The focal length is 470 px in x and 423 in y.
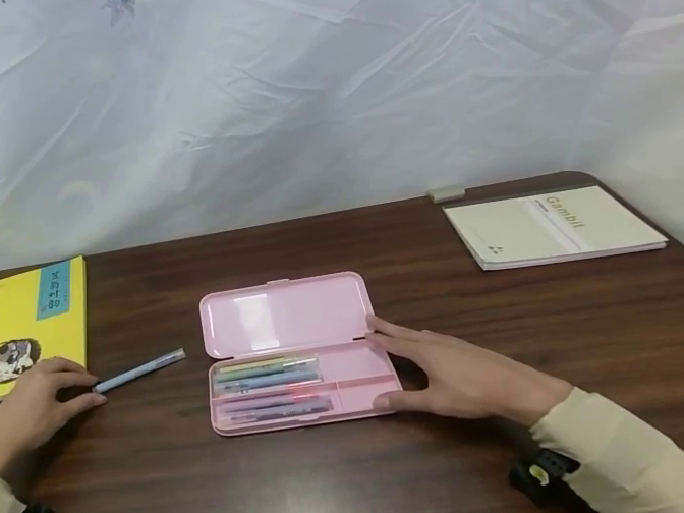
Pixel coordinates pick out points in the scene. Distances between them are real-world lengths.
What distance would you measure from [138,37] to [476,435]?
582mm

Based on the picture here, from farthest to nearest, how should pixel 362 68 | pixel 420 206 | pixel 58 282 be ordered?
pixel 420 206
pixel 58 282
pixel 362 68

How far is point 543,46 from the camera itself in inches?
24.52

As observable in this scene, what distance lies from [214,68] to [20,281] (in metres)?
0.476

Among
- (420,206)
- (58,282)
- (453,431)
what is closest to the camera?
(453,431)

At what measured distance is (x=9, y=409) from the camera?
42.0cm

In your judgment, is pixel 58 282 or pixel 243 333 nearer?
pixel 243 333

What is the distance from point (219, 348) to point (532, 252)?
0.411 m

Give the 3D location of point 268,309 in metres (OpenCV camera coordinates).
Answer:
(-0.085, 0.069, 0.556)

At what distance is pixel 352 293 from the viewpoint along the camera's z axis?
578mm

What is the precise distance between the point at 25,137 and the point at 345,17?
0.408 metres

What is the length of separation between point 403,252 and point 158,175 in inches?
14.09

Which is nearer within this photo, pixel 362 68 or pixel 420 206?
pixel 362 68

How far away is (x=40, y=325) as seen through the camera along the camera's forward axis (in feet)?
1.918

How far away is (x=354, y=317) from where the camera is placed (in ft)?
1.861

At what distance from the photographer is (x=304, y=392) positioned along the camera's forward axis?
519mm

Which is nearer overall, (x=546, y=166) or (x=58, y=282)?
(x=58, y=282)

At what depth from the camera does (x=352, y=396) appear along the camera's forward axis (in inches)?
20.36

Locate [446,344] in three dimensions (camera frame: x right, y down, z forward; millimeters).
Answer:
(96, 94, 501)

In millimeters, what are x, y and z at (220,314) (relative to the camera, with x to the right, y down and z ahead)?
(-143, 78, 551)

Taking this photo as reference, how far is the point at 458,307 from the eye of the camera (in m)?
0.613

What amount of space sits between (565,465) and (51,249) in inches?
27.27

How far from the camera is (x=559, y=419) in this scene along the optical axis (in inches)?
16.25
